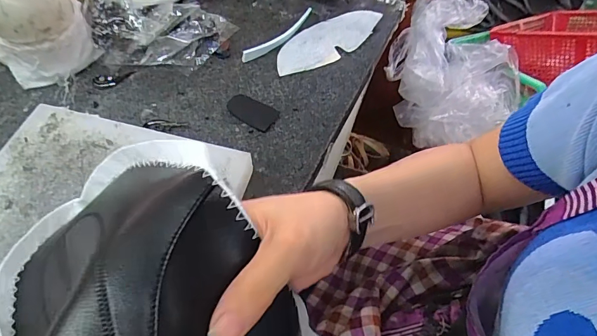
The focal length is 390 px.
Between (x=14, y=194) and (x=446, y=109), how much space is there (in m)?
0.474

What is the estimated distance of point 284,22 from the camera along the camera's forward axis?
0.459 metres

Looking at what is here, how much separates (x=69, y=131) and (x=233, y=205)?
217mm

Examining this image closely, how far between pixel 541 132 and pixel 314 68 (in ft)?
0.741

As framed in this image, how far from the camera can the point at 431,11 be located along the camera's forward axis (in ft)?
1.720

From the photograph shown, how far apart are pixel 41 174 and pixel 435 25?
0.486m

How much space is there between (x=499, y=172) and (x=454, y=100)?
0.683ft

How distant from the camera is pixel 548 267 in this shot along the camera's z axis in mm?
221

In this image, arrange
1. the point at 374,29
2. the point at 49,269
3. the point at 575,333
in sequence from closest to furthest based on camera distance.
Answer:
1. the point at 575,333
2. the point at 49,269
3. the point at 374,29

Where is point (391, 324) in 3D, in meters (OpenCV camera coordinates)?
(0.098, 0.165, 0.415)

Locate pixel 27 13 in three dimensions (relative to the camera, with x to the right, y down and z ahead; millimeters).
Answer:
(-238, -135, 345)

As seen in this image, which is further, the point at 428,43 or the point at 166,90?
the point at 428,43

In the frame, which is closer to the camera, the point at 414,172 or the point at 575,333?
the point at 575,333

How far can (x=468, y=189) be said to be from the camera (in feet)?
1.080

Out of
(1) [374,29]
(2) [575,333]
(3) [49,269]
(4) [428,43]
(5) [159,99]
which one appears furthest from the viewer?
(4) [428,43]

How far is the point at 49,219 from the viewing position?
274mm

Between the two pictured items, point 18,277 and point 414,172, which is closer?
point 18,277

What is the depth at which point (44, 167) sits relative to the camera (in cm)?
31.0

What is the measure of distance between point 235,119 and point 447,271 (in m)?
0.280

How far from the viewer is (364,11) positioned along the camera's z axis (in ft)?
1.533

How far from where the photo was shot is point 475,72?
21.31 inches

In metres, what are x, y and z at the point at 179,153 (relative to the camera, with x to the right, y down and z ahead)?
(-0.065, -0.008, 0.216)

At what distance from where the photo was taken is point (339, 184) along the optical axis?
0.248 m
